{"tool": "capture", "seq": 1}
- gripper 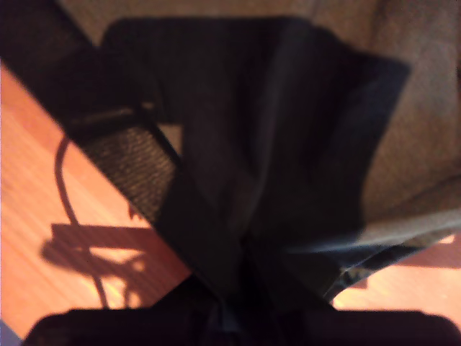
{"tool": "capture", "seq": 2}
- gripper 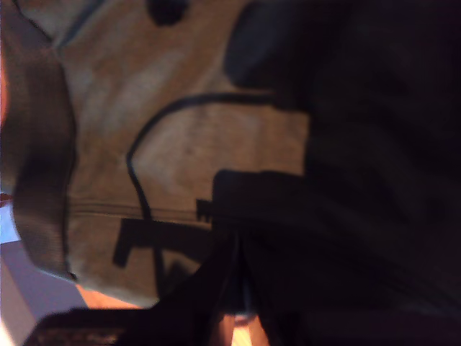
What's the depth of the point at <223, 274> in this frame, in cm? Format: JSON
{"answer_cm": 9.5}
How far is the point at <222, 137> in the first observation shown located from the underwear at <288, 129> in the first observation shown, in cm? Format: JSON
{"answer_cm": 2.9}
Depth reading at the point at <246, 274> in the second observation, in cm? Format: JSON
{"answer_cm": 10.9}
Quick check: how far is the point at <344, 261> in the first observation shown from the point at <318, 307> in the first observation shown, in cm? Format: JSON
{"answer_cm": 7.9}
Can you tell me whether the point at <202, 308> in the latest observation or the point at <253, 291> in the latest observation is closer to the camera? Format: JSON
{"answer": "point at <202, 308> in the latest observation"}
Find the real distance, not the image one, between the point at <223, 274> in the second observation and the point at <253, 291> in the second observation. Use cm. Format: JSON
{"answer_cm": 1.1}
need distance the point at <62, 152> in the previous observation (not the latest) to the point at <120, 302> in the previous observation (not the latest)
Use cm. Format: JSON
{"answer_cm": 7.6}
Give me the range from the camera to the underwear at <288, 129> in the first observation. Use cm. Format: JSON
{"answer_cm": 14.3}
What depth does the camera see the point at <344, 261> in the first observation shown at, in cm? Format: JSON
{"answer_cm": 15.0}
